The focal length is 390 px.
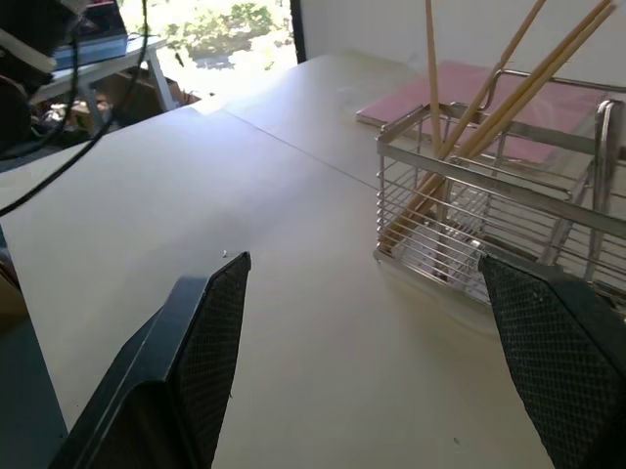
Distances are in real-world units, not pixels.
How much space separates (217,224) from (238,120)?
0.295m

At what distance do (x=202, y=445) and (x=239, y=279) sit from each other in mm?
37

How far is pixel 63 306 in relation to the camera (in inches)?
14.84

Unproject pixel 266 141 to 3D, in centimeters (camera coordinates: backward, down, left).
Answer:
(-61.0, -14.7, 6.6)

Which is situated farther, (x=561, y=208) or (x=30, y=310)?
(x=30, y=310)

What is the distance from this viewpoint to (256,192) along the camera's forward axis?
0.498 metres

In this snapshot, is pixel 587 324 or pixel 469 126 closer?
pixel 587 324

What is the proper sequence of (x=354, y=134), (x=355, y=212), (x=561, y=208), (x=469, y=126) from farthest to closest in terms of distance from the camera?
(x=354, y=134) → (x=355, y=212) → (x=469, y=126) → (x=561, y=208)

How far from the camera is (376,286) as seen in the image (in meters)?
0.357

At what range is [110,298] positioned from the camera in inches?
14.90

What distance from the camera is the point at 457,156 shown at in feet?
0.990

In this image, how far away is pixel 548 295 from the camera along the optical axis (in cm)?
7.2

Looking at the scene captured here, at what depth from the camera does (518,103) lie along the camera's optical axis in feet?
0.899

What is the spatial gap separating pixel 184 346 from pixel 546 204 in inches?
9.02

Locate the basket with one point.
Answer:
(489, 195)

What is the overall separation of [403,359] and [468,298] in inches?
3.37

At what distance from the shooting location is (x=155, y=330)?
65mm

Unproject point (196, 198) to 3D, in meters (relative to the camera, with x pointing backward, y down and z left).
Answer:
(-0.500, -0.046, 0.146)
